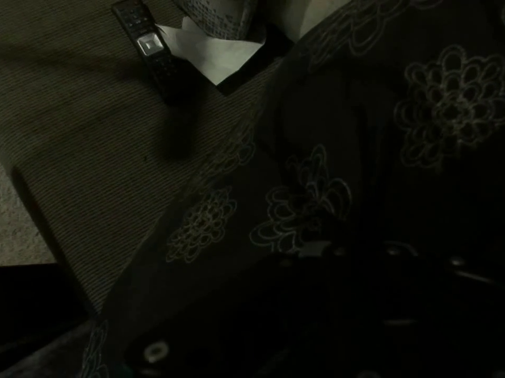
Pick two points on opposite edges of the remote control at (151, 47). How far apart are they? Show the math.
True size ≈ 4.6 cm
Endpoints: (139, 55), (164, 40)
Size in pixels = √((164 - 139)² + (55 - 40)²) = 29 px
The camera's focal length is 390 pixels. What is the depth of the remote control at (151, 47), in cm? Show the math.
Depth = focal length · true size / size in pixels = 390 · 4.6 / 29 = 61.9 cm
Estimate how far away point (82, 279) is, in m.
0.567
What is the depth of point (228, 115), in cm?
63.9
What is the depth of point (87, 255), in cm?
57.0
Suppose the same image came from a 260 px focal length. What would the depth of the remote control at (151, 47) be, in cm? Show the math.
Depth = focal length · true size / size in pixels = 260 · 4.6 / 29 = 41.2 cm
